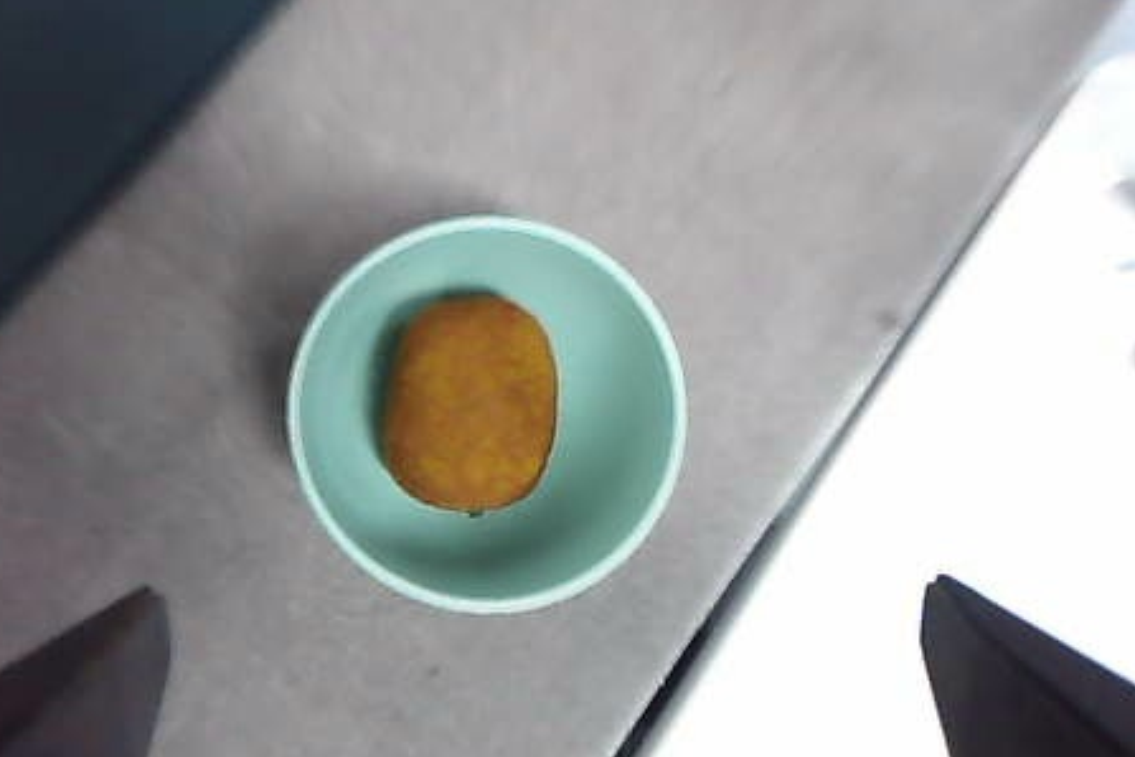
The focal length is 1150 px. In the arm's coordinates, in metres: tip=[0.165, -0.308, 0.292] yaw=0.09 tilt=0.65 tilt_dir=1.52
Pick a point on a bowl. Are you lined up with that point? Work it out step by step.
Bowl: pixel (333, 466)
Where the gripper would land, going straight down: (468, 658)
Error right in the picture ≈ -0.045 m
Error up in the picture ≈ 0.058 m
Picture right, in the arm's axes = (cos(yaw), sin(yaw)) = (cos(0.09), sin(0.09)) = (0.996, 0.090)
Picture up, in the arm's axes = (-sin(yaw), cos(yaw)) = (-0.090, 0.996)
Move = error right × picture right + error up × picture up = -0.045 × (0.996, 0.090) + 0.058 × (-0.090, 0.996) = (-0.050, 0.054) m
New position = tip + move = (0.165, -0.308) + (-0.050, 0.054) = (0.115, -0.254) m
Length of the move = √((-0.050)² + 0.054²) = 0.074 m
Lined up (within 0.02 m)? 0.074 ≥ 0.02, so no
